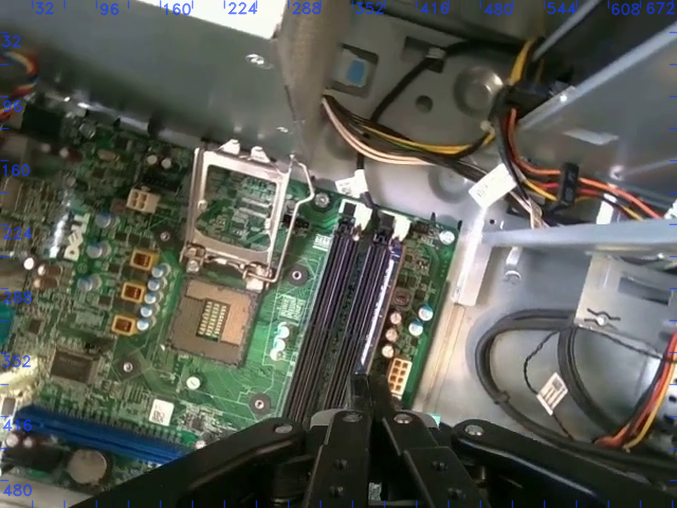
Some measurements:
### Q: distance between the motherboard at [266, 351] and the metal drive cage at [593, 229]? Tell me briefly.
Looks like 6.6 inches.

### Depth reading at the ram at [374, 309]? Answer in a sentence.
I'd estimate 8.9 inches.

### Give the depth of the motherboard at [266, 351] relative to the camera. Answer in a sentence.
It's roughly 9.1 inches from the lens.

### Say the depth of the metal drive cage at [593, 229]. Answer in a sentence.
I'd estimate 5.3 inches.

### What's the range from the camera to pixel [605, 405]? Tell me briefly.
9.8 inches.

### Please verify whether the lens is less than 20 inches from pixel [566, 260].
Yes.

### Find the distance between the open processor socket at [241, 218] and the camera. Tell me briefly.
Roughly 9.0 inches.

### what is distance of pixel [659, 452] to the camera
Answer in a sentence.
Its depth is about 8.2 inches.

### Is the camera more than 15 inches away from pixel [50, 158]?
No.

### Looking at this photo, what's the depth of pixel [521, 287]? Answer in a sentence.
Its depth is about 9.8 inches.

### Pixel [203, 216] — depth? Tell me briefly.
About 8.9 inches from the camera.

